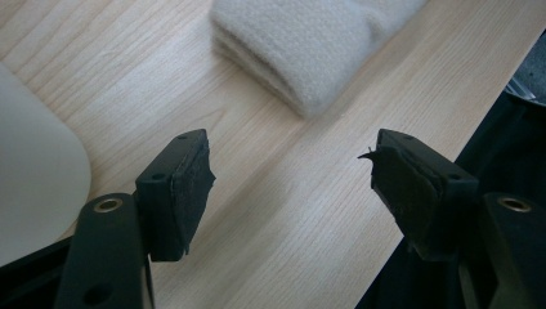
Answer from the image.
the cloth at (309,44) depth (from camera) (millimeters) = 138
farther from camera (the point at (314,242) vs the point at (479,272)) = point at (314,242)
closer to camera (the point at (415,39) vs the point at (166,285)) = point at (166,285)
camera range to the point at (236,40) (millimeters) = 144
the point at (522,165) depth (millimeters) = 222
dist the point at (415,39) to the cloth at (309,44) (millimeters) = 100
